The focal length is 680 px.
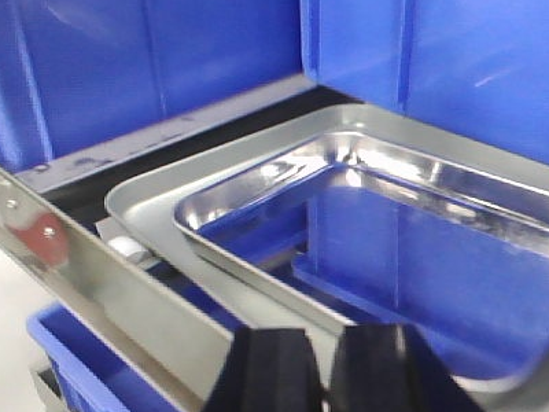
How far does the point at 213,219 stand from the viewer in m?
0.467

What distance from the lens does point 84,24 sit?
0.516 meters

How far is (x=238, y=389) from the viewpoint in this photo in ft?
0.322

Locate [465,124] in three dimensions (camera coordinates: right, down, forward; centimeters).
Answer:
(14.7, -6.3, 51.2)

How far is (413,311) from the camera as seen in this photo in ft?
1.247

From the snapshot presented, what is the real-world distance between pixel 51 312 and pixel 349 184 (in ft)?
1.924

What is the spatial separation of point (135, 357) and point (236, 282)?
0.075 meters

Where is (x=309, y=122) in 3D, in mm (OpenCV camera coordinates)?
(29, -70, 568)

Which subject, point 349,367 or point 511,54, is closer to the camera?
point 349,367

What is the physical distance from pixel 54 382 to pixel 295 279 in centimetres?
70.4

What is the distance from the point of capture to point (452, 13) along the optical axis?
48.4 cm

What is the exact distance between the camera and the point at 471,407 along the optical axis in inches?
3.55

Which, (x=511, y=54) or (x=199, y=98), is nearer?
(x=511, y=54)

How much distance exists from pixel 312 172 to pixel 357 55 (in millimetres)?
122

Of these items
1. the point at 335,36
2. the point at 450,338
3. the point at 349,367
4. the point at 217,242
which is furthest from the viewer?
the point at 335,36

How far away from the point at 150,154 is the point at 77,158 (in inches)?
2.24

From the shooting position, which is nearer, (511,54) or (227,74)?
(511,54)

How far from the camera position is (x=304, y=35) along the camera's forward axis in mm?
629

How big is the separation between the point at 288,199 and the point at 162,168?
0.093m

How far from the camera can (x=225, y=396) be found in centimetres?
9.7

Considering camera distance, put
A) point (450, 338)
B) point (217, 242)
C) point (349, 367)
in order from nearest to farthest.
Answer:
point (349, 367), point (450, 338), point (217, 242)

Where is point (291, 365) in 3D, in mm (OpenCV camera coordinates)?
(3, 24, 102)

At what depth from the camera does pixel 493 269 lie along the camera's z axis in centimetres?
40.7
